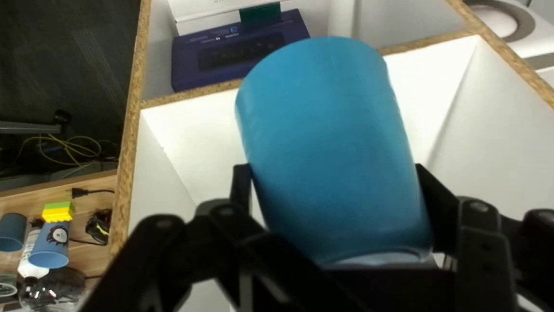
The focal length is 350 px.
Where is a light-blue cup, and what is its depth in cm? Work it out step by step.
Pixel: (49, 253)
Endpoints: (47, 268), (50, 223)
Apparent span = sqrt((50 - 47)^2 + (268 - 223)^2) = 45 px
Real span: about 10.4 cm
Distance = focal length * real span / apparent span = 350 * 10.4 / 45 = 80.9 cm
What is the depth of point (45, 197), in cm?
78.1
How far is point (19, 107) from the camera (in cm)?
114.0
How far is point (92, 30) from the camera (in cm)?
100.1
